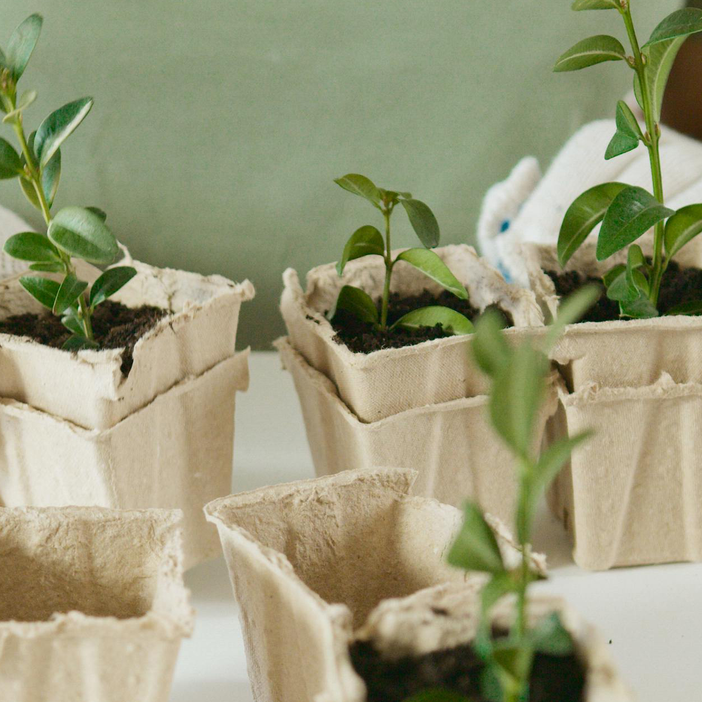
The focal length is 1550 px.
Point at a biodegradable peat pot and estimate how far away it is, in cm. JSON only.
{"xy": [324, 575], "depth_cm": 46.0}
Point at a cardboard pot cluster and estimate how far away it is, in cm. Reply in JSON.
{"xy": [656, 412], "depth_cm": 50.9}
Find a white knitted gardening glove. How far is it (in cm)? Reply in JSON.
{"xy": [686, 181], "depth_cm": 65.9}
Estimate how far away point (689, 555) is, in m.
0.529
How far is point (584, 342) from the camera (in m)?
0.498
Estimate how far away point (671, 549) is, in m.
0.529
